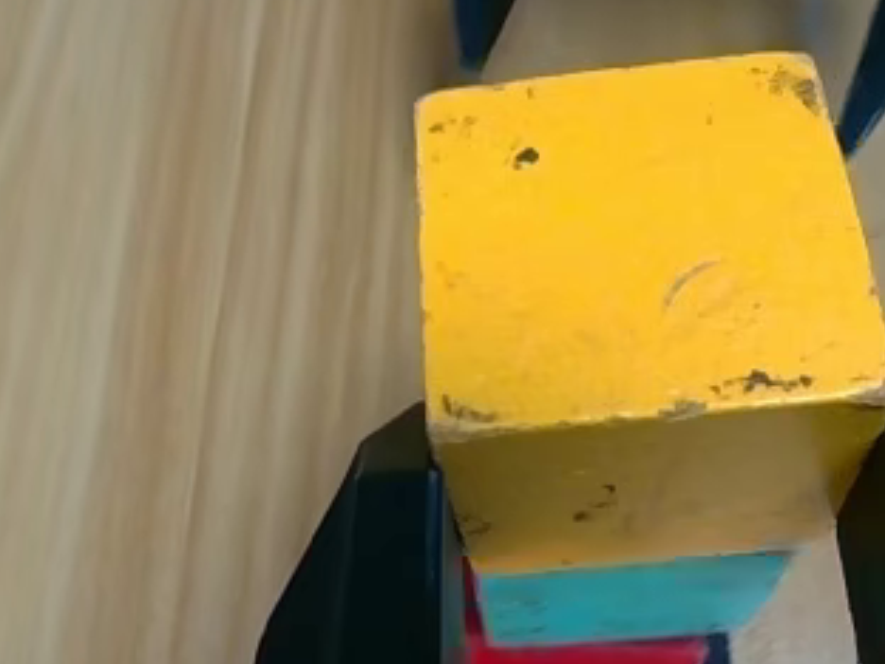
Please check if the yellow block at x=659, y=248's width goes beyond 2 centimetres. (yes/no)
yes
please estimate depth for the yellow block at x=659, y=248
10.5 centimetres
